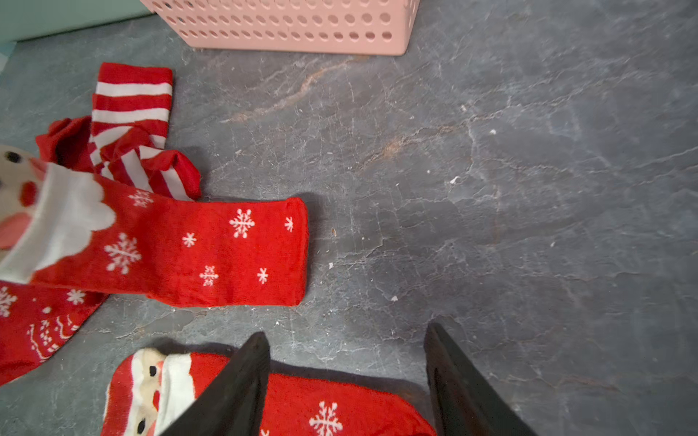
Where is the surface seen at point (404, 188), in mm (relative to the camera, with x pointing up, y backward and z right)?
(17, -197, 49)

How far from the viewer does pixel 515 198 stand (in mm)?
175

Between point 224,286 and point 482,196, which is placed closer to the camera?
point 482,196

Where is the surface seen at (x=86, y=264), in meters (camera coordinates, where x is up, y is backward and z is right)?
(-0.034, -0.169, -0.178)

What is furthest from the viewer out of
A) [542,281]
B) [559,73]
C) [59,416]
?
[59,416]

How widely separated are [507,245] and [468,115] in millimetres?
101

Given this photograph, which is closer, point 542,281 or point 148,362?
point 542,281

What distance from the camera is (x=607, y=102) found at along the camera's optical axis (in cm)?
17.7

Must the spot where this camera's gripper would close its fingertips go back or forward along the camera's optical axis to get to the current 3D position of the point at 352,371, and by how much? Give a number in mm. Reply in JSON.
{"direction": "forward", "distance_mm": 77}

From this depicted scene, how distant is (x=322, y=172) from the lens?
0.219m

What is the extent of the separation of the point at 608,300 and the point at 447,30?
0.758ft

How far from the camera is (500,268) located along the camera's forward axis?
0.166 meters

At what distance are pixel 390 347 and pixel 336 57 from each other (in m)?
0.253

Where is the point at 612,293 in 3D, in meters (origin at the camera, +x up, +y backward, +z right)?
(-0.047, -0.149, 0.164)

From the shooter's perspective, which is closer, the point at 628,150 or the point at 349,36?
the point at 628,150

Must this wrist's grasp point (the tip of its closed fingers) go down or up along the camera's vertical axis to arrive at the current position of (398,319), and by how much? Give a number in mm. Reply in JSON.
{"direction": "down", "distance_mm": 21}

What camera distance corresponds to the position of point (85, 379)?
0.224 meters

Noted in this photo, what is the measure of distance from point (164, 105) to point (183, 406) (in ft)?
0.940

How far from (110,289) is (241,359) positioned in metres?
0.166

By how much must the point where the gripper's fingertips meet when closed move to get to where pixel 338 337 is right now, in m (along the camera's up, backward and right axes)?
(-0.036, -0.085, -0.004)

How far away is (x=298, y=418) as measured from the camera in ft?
0.545

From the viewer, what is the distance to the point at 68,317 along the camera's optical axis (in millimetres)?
232

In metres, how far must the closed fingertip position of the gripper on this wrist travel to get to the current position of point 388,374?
0.094

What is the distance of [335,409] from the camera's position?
165mm

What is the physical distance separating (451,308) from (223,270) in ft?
0.597

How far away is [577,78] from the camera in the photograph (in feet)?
0.614

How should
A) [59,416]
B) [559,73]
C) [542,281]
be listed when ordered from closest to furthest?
1. [542,281]
2. [559,73]
3. [59,416]
